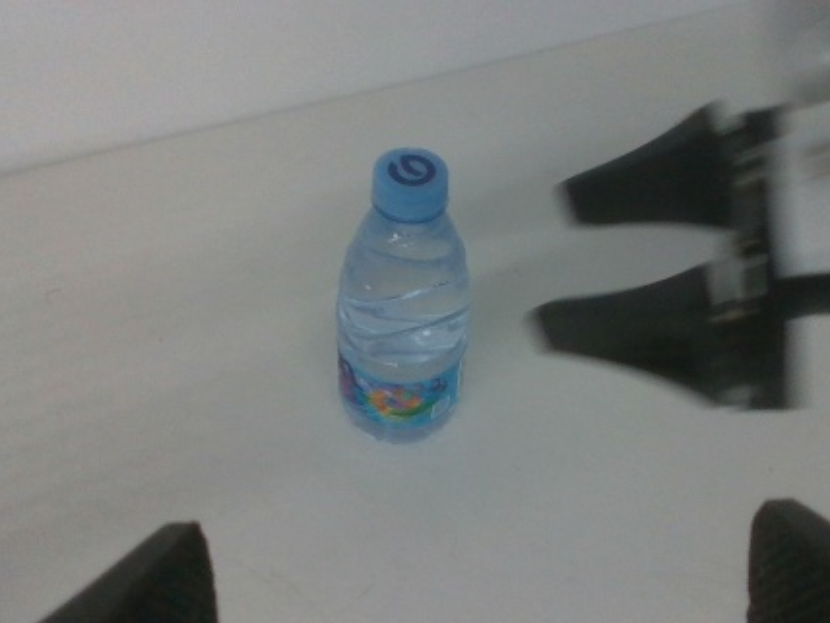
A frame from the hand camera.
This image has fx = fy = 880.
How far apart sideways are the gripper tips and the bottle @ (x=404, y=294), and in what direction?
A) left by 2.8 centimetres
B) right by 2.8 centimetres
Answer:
A
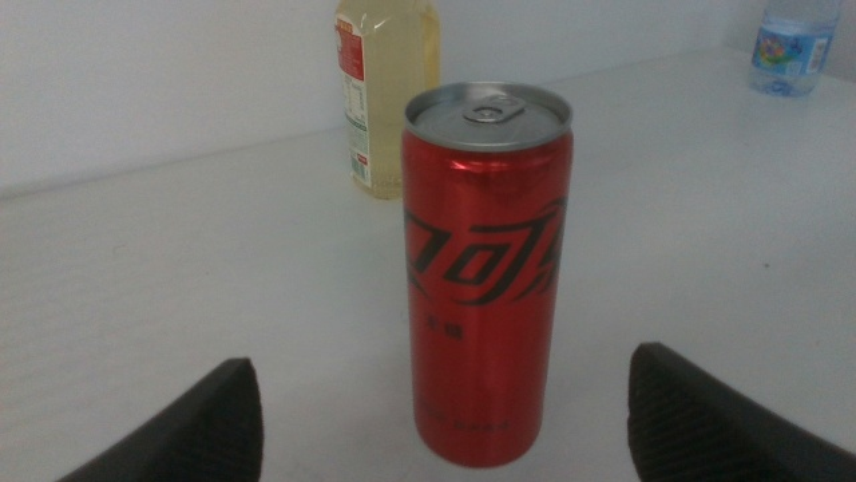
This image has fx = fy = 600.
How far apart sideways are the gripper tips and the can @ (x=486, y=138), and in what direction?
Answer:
right by 1.3 centimetres
